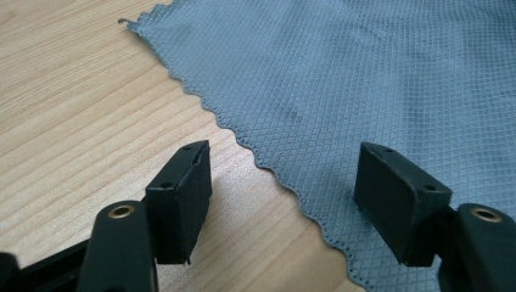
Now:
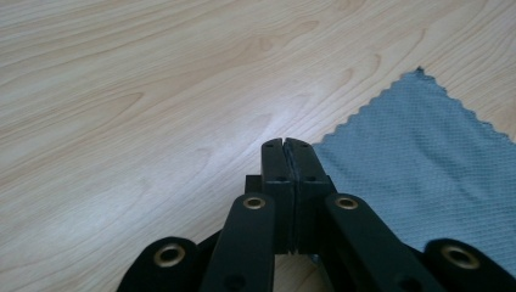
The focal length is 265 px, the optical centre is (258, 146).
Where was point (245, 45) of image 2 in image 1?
out of view
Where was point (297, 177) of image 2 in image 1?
on the gripper
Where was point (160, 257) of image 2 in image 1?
on the gripper
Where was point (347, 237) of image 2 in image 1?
on the gripper
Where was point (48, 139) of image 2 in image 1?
out of view
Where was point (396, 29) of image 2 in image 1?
out of view
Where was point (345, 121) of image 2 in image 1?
out of view
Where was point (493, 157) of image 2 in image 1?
out of view
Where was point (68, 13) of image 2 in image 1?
out of view
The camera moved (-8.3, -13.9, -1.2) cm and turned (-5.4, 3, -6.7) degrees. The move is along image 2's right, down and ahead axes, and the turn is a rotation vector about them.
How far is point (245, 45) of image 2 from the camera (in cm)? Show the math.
Same point in image 1: out of view, so can't triangulate
Depth ~ 21.7 cm
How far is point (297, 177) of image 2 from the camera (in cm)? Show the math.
Same point in image 1: it moves with the camera, so can't triangulate
Depth ~ 8.7 cm
